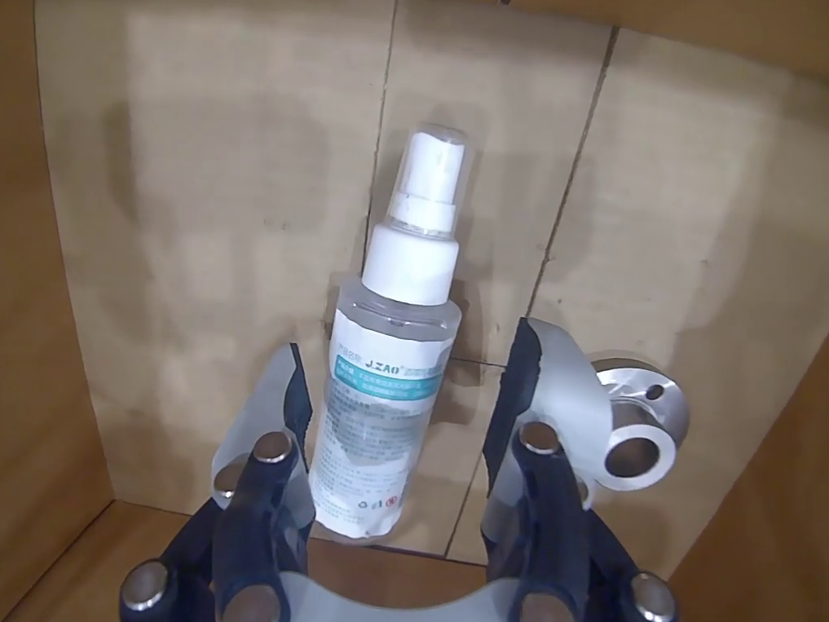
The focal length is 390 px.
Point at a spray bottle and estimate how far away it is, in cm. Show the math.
Position in the image: (395, 325)
Edges: (334, 321), (452, 342)
Apparent span = √((452 − 334)² + (342 − 321)²) = 120 px
Actual span ≈ 3.5 cm
Distance from the camera = focal length × actual span ÷ apparent span = 390 × 3.5 ÷ 120 = 11.4 cm
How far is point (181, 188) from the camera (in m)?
0.130
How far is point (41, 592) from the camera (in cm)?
14.6
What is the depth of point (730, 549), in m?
0.159
